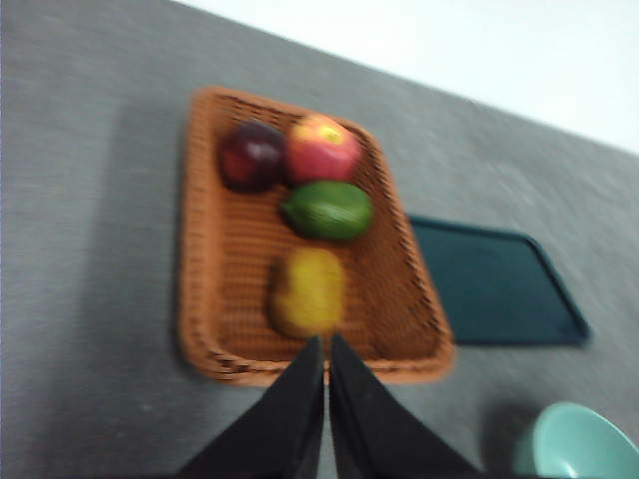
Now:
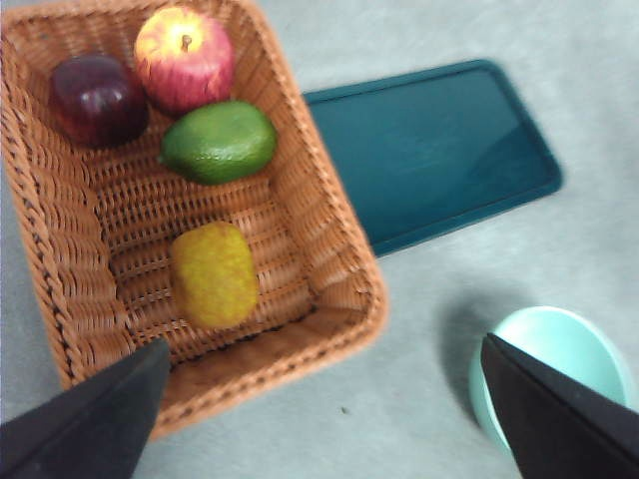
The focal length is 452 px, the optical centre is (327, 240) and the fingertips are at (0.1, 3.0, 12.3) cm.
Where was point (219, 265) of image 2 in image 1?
[322, 276]
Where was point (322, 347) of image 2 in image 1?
[394, 365]
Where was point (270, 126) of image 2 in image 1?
[371, 206]
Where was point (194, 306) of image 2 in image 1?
[293, 301]
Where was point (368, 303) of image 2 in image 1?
[435, 347]
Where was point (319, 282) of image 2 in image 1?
[384, 337]
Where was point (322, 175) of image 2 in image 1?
[407, 246]
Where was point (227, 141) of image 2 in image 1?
[339, 203]
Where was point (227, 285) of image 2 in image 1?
[323, 294]
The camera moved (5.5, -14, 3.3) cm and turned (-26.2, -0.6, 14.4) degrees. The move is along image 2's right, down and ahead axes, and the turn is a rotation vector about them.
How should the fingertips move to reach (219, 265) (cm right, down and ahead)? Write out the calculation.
Same point in image 1: (322, 276)
Lens distortion: small
Without the rotation = (322, 276) rotated by (26.2, 0.6, -14.4) degrees = (309, 63)
Parallax in y = 63 - 265 = -202 px
Pixels from centre = 63 - 240 = -177 px
Depth = (focal length × move down - pixels from centre × move ahead) / parallax = (452 × (-14) - (-177) × 3.3) / (-202) = (-6328 - (-584.1)) / (-202) = -5743.9 / (-202) = 28.4 cm
Right of the camera = (x - centre x) × depth / focal length = (219 - 327) × 28.4 / 452 = -6.8 cm
Down from the camera = (y - centre y) × depth / focal length = (265 - 240) × 28.4 / 452 = 1.6 cm
Offset = (right, down, depth) - fingertips = (-6.8, 1.6, 28.4) - (0.1, 3.0, 12.3) = (-6.9, -1.4, 16.1) cm
If I closed now, would that point be between the fingertips? no
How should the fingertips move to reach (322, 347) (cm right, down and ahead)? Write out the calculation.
Same point in image 1: (394, 365)
Lens distortion: small
Without the rotation = (394, 365) rotated by (26.2, 0.6, -14.4) degrees = (401, 135)
Parallax in y = 135 - 347 = -212 px
Pixels from centre = 135 - 240 = -105 px
Depth = (focal length × move down - pixels from centre × move ahead) / parallax = (452 × (-14) - (-105) × 3.3) / (-212) = (-6328 - (-346.5)) / (-212) = -5981.5 / (-212) = 28.2 cm
Right of the camera = (x - centre x) × depth / focal length = (322 - 327) × 28.2 / 452 = -0.3 cm
Down from the camera = (y - centre y) × depth / focal length = (347 - 240) × 28.2 / 452 = 6.7 cm
Offset = (right, down, depth) - fingertips = (-0.3, 6.7, 28.2) - (0.1, 3.0, 12.3) = (-0.4, 3.7, 15.9) cm
If I closed now, would that point be between the fingertips? no
